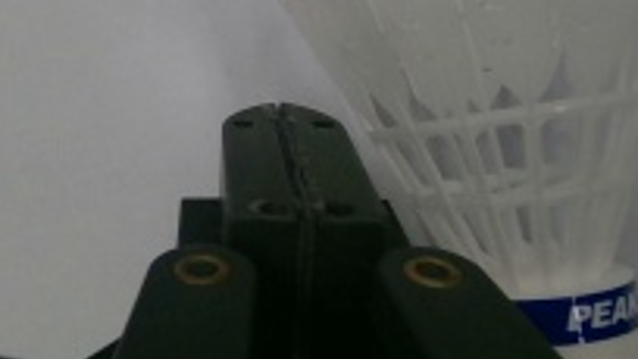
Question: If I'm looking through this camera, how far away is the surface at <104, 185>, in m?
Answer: 0.121

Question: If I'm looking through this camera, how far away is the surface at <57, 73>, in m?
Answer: 0.126

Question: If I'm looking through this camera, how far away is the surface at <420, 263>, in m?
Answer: 0.076

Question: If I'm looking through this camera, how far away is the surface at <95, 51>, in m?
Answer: 0.127

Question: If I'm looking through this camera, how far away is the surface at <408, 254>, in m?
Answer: 0.077

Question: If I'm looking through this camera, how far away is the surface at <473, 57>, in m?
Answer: 0.101

